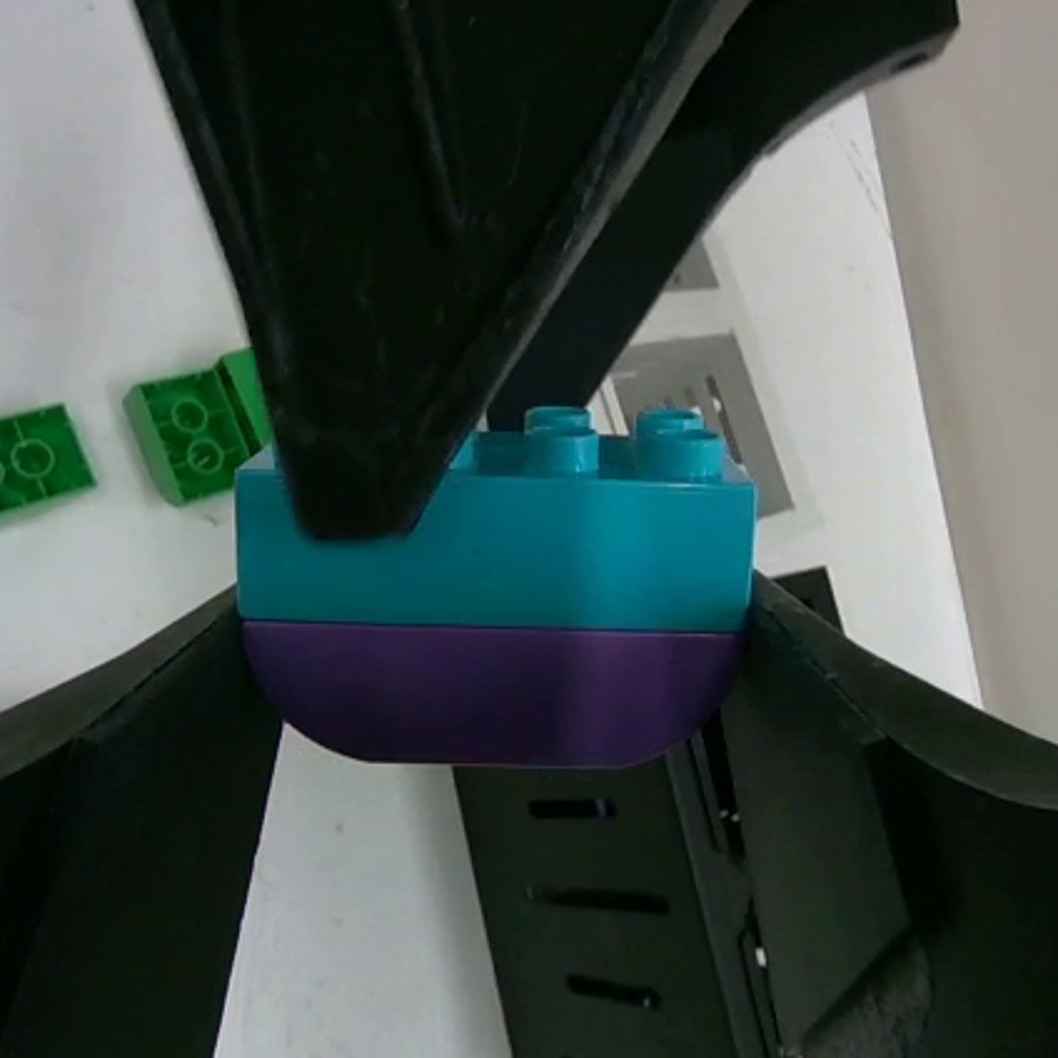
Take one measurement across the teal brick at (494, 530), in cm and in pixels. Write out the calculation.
Physical size ≈ 2.5 cm
Endpoints: (492, 625), (497, 433)
Apparent size = √((497 - 492)² + (625 - 433)²) = 192 px
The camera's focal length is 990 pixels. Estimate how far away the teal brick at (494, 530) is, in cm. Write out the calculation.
Distance from the camera = focal length · physical size / apparent size = 990 · 2.5 / 192 = 12.9 cm
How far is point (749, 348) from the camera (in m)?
0.392
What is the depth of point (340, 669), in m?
0.125
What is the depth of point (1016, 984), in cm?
6.0
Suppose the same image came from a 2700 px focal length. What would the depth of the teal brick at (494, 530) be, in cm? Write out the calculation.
Distance from the camera = focal length · physical size / apparent size = 2700 · 2.5 / 192 = 35.2 cm
